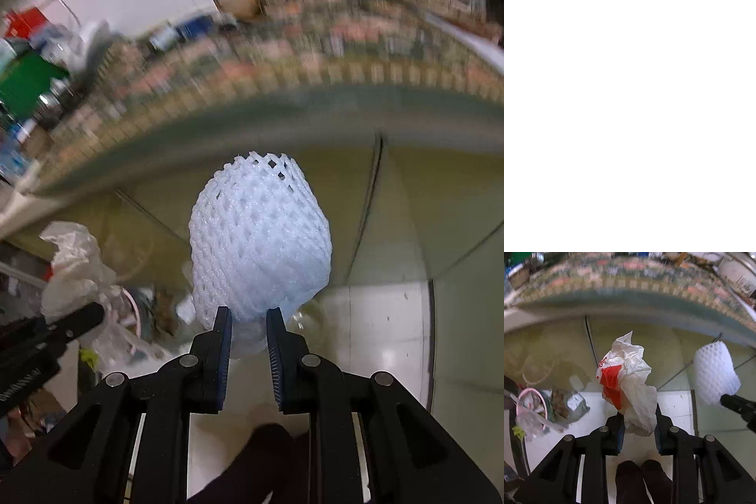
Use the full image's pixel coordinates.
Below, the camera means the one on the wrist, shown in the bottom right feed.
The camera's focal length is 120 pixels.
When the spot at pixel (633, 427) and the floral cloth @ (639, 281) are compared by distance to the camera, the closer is the spot at pixel (633, 427).
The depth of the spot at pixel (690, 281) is 18.9 cm.
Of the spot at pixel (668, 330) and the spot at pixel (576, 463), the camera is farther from the spot at pixel (668, 330).
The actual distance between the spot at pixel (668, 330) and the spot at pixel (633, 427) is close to 22.9 cm.
